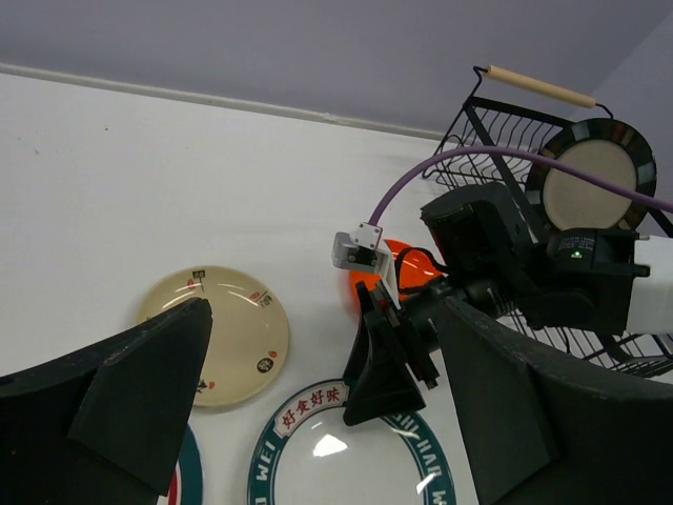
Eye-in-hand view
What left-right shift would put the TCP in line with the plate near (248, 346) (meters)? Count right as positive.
-0.087

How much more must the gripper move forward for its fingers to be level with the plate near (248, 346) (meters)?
0.113

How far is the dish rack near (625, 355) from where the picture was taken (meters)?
0.403

